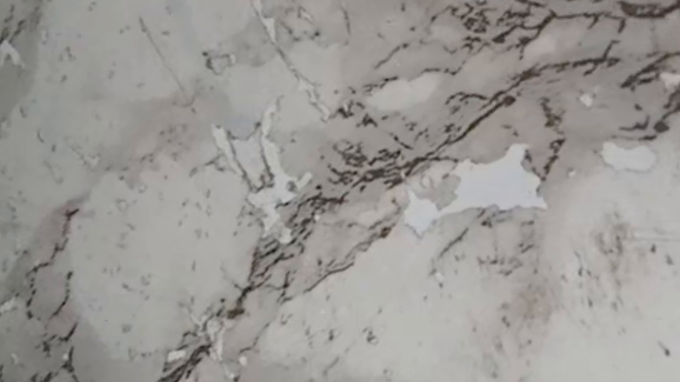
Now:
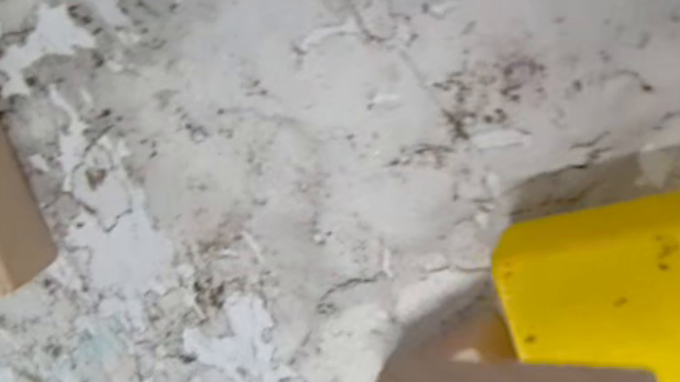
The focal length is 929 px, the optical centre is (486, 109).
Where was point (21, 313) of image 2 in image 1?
out of view
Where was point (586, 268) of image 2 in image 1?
out of view
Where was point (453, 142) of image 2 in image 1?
out of view
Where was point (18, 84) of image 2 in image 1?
out of view
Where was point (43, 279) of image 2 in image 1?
out of view
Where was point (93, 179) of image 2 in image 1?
out of view
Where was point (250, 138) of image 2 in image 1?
out of view
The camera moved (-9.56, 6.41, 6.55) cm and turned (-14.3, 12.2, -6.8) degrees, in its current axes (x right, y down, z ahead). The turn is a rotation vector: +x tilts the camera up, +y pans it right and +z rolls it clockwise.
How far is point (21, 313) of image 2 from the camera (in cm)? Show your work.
Same point in image 1: out of view, so can't triangulate
Estimated depth ≈ 21.5 cm
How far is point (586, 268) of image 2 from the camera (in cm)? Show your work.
Same point in image 1: out of view, so can't triangulate
Estimated depth ≈ 15.9 cm
